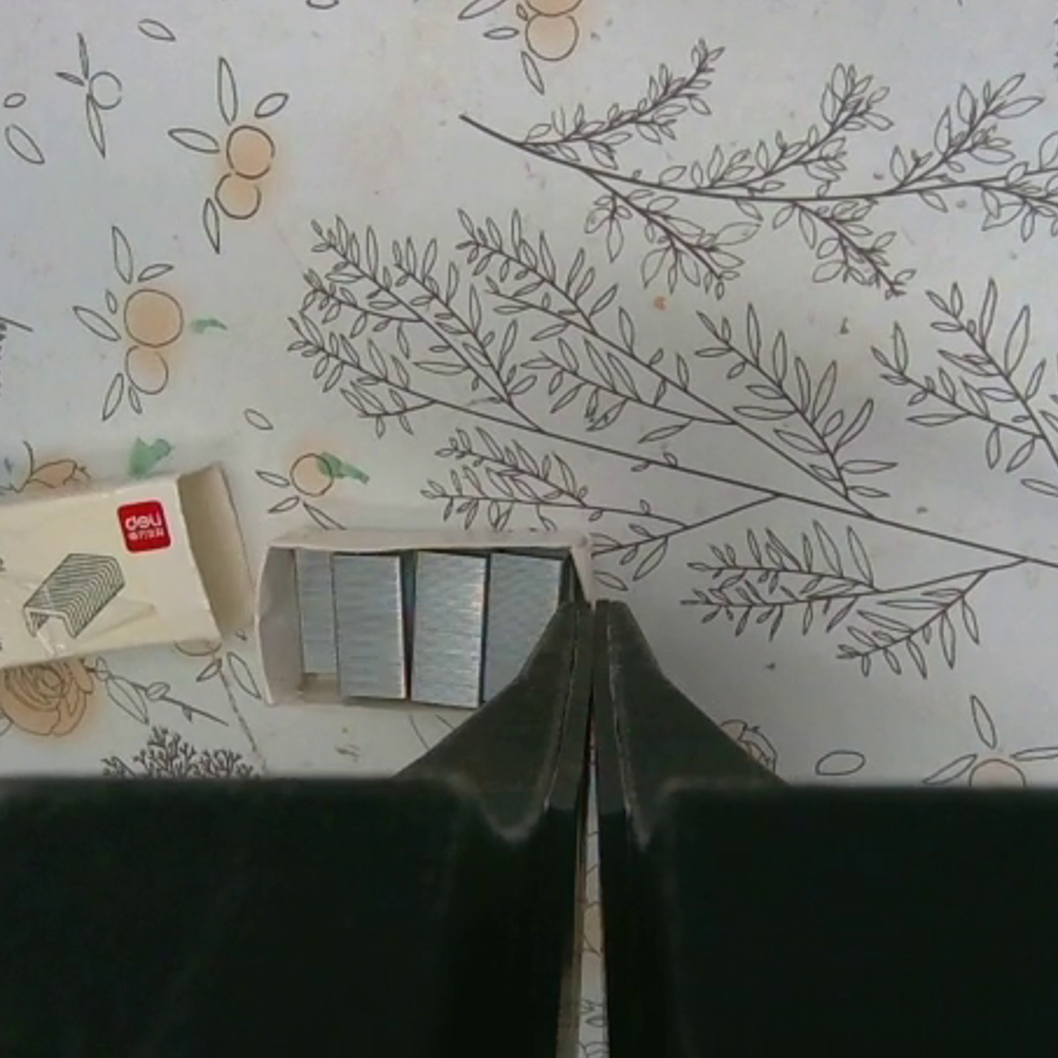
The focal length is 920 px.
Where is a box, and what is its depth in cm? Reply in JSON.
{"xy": [66, 573], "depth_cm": 16.1}
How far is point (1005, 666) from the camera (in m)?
0.149
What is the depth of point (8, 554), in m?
0.162
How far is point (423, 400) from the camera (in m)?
0.163
